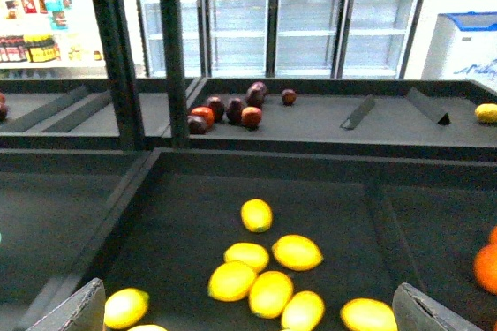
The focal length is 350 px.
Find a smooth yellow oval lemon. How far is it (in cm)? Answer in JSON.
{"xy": [295, 251], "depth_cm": 65.1}
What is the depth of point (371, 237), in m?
0.737
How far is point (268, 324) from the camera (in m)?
0.557
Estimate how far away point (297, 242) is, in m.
0.663
